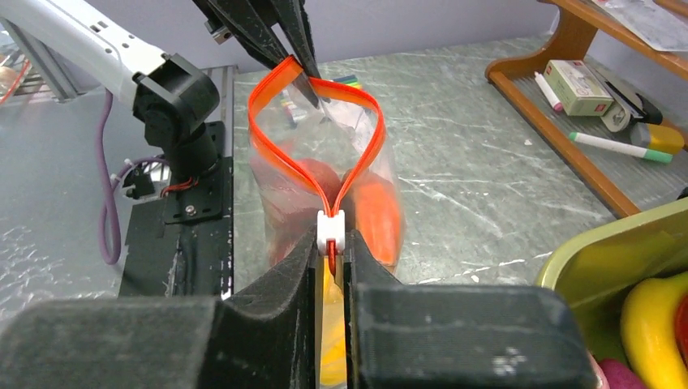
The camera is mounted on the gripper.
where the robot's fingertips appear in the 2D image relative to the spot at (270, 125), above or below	below
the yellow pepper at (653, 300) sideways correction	0.250 meters to the right
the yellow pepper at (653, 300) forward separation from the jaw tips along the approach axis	0.034 meters
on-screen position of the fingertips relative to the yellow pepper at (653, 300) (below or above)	above
